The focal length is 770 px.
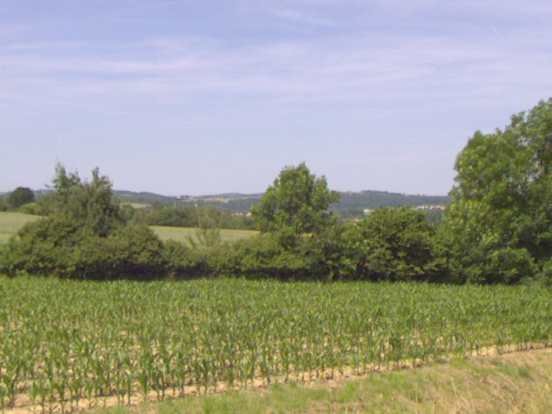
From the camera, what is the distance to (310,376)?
14.2m

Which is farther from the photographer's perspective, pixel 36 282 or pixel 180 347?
pixel 36 282

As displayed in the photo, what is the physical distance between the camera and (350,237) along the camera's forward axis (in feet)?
136

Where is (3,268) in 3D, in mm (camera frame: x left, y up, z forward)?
(11992, -2582, 32605)

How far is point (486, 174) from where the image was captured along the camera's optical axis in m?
48.2

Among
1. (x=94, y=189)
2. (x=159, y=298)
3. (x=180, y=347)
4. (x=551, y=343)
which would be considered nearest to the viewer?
(x=180, y=347)

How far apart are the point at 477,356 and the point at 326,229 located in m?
23.0

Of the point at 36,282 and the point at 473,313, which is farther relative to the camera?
the point at 36,282

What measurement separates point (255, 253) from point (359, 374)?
78.8 feet

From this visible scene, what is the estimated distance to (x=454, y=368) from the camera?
625 inches

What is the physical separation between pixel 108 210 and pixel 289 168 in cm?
1003

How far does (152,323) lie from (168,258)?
62.6ft

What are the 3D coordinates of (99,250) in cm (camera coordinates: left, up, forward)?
(784, -184, 3343)

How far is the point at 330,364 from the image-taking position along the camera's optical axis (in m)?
15.4

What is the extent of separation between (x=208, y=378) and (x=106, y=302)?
9335 millimetres

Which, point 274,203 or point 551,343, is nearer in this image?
point 551,343

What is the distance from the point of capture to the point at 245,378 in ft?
43.2

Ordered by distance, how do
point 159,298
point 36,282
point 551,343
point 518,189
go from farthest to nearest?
1. point 518,189
2. point 36,282
3. point 159,298
4. point 551,343

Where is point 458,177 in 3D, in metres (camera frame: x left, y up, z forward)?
(-11.25, 1.69, 49.99)

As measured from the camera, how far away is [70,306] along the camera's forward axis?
20.6 metres

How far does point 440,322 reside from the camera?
2152cm

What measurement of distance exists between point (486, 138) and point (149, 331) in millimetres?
36551

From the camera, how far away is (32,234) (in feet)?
111
